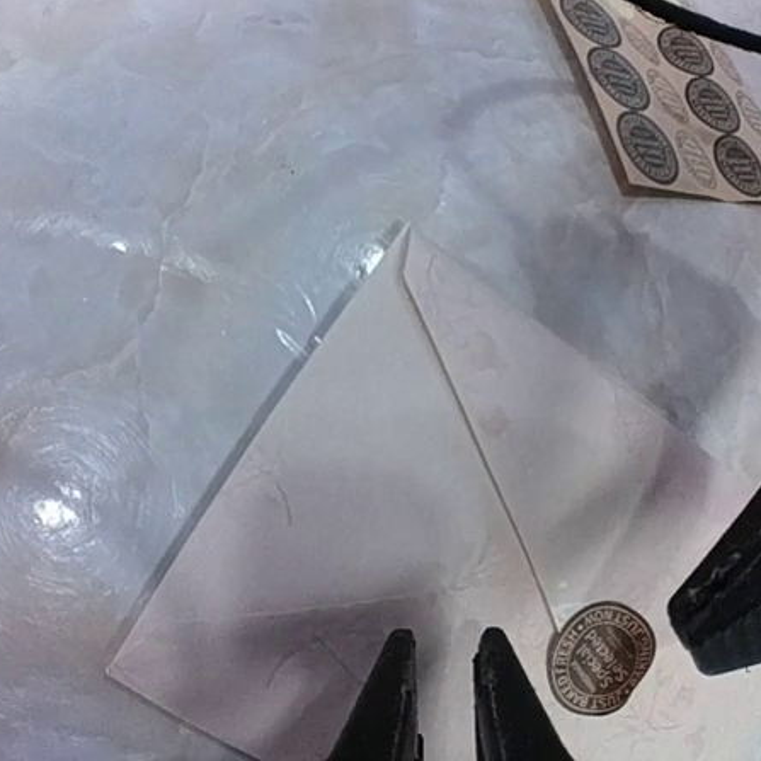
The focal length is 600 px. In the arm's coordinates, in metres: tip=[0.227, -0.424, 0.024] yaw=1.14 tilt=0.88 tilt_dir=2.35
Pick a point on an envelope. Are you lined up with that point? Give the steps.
Envelope: pixel (450, 479)
Where the gripper would land, going straight down: (412, 640)
Offset right in the image ≈ 0.008 m
Offset up in the image ≈ 0.032 m
Image right, in the arm's axes = (cos(yaw), sin(yaw)) = (cos(1.14), sin(1.14)) = (0.418, 0.909)
Image up, in the arm's axes = (-sin(yaw), cos(yaw)) = (-0.909, 0.418)
Move = offset right · image right + offset up · image up = 0.008 · (0.418, 0.909) + 0.032 · (-0.909, 0.418) = (-0.026, 0.021) m
Target = tip + move = (0.227, -0.424) + (-0.026, 0.021) = (0.201, -0.403) m
Length of the move = √((-0.026)² + 0.021²) = 0.033 m
Lined up (within 0.02 m)? 0.033 ≥ 0.02, so no
